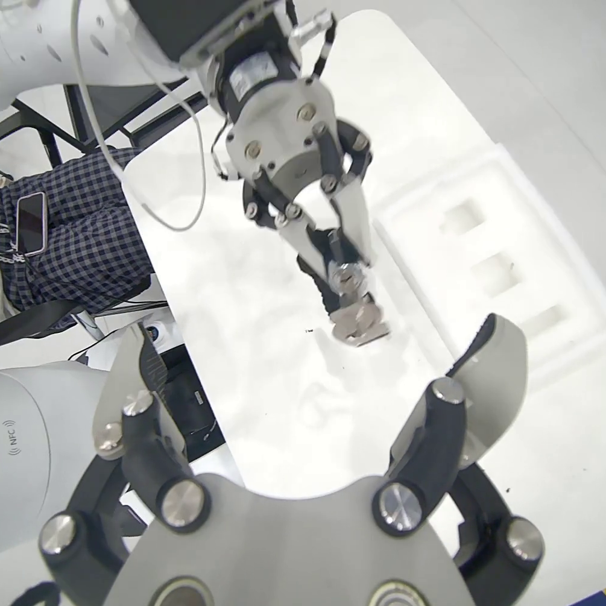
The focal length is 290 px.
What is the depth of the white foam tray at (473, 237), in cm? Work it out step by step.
True span ≈ 21.5 cm
Opposite edges: (428, 316), (565, 229)
Span in pixels = √((565 - 428)² + (316 - 229)²) = 162 px
Distance from the camera = focal length · true span / span in pixels = 290 · 21.5 / 162 = 38.5 cm
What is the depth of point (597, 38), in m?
0.953
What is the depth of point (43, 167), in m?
1.471
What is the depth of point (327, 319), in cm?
46.3
